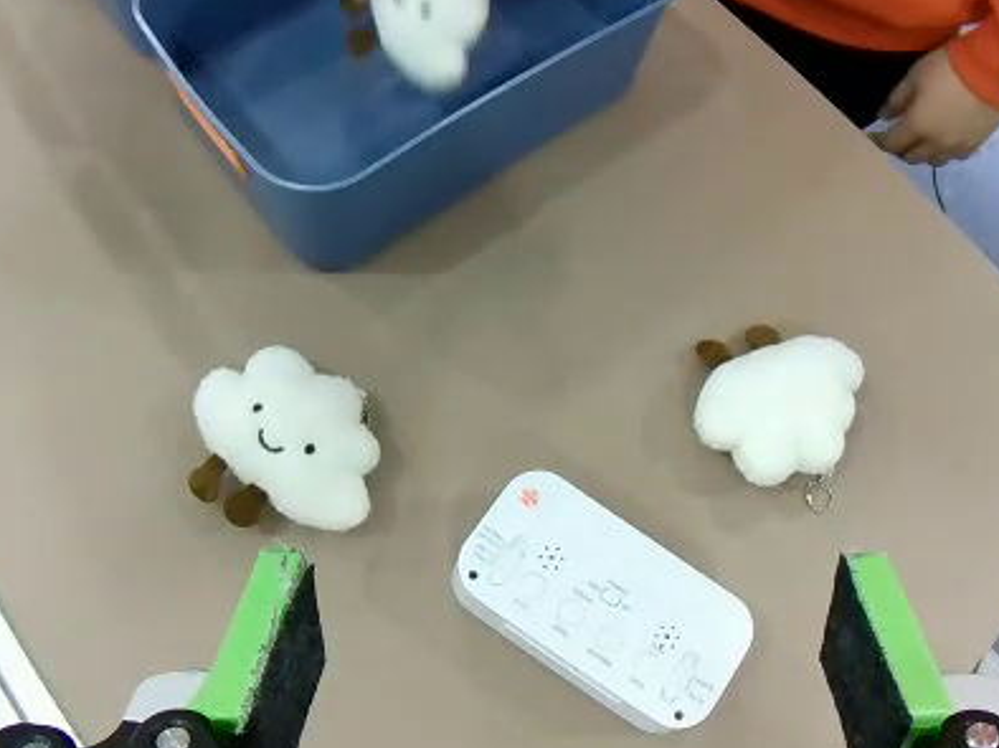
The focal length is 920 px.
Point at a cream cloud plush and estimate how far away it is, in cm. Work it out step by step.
Location: (777, 409)
Opposite edges: (768, 346), (795, 475)
Apparent size = sqrt((795 - 768)^2 + (475 - 346)^2) = 132 px
True size ≈ 7.1 cm
Distance from the camera = focal length * true size / apparent size = 920 * 7.1 / 132 = 49.5 cm
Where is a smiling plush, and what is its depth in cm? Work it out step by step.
Location: (280, 422)
Opposite edges: (281, 513), (291, 348)
Apparent size = sqrt((291 - 281)^2 + (513 - 348)^2) = 165 px
True size ≈ 8.2 cm
Distance from the camera = focal length * true size / apparent size = 920 * 8.2 / 165 = 45.7 cm
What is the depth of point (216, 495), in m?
0.440
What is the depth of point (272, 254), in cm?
50.4
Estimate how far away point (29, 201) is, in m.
0.499
